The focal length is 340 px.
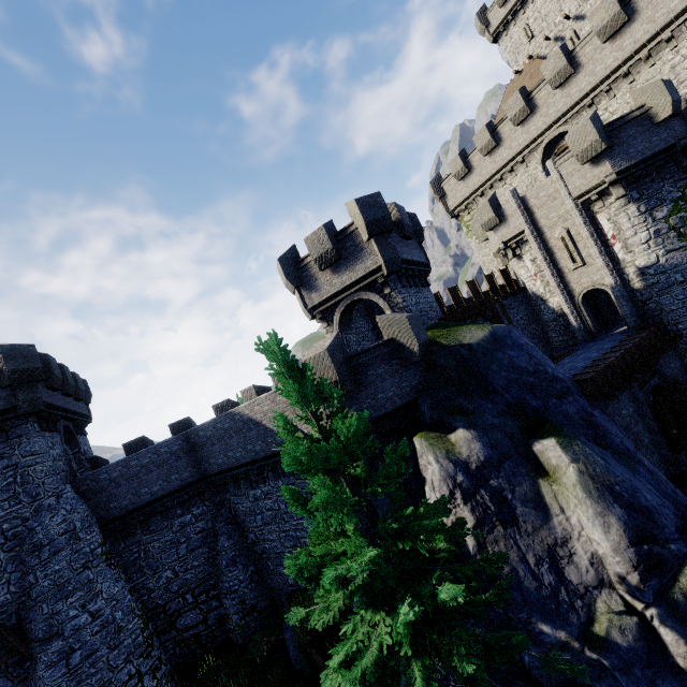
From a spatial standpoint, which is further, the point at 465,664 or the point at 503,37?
the point at 503,37

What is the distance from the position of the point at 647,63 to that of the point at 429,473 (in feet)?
83.6

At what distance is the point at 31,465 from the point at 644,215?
107ft

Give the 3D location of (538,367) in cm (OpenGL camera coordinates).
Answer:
(800, -99, -1410)

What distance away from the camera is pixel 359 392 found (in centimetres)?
1307

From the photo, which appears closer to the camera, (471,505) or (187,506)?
(471,505)

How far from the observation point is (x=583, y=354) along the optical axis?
19.3m

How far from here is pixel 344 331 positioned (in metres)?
18.2

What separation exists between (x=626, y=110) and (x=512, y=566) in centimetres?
2591

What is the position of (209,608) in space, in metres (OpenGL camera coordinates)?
(-6.89, -13.65, -17.72)

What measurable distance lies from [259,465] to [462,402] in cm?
964

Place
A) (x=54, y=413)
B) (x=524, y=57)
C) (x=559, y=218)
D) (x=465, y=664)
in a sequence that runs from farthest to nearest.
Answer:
(x=524, y=57), (x=559, y=218), (x=54, y=413), (x=465, y=664)

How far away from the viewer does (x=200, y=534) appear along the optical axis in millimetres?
18188

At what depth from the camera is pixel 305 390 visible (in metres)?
8.52

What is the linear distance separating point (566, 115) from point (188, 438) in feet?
102

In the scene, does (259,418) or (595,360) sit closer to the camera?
(259,418)

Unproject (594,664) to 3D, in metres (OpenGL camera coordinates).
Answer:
(6.30, -8.09, -8.64)

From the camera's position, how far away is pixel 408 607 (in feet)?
19.6

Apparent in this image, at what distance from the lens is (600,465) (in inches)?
411

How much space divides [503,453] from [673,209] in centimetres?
1760

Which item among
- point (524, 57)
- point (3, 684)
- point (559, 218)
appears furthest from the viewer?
point (524, 57)

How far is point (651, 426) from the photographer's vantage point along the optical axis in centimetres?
1582

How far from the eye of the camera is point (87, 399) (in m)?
24.5
